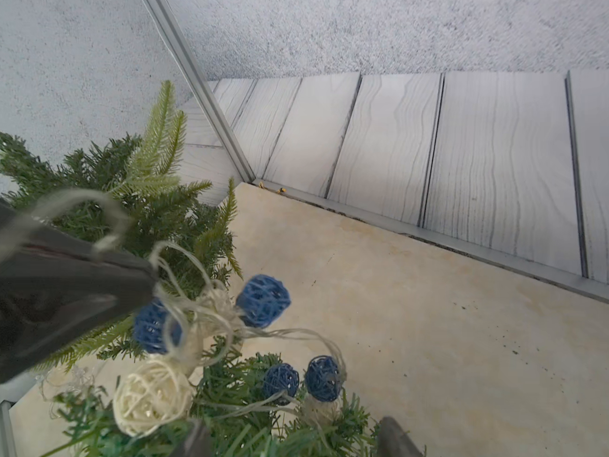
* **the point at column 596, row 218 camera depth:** 15.0 inches
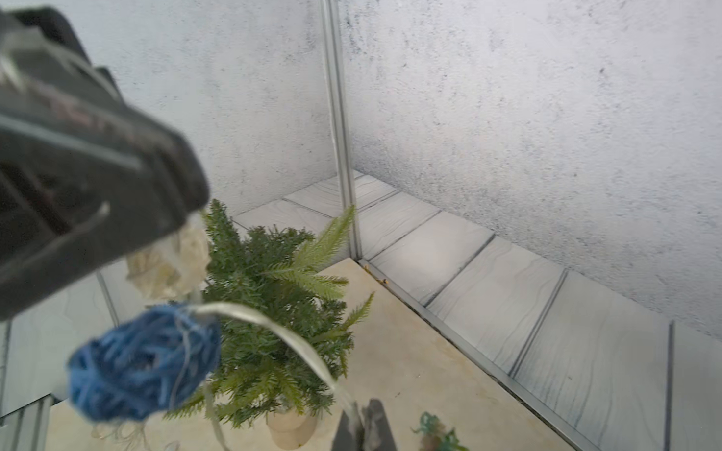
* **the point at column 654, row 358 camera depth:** 16.2 inches
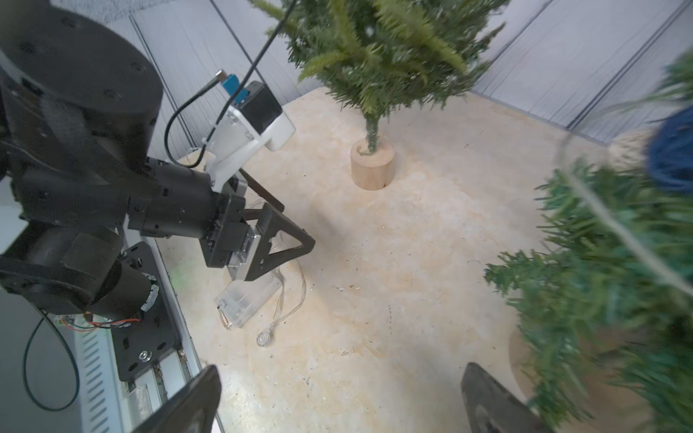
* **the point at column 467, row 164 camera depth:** 17.0 inches
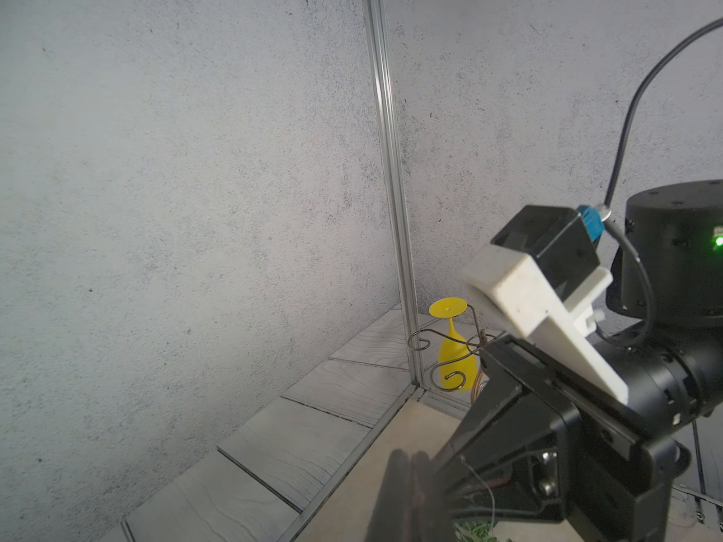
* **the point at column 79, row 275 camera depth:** 14.7 inches
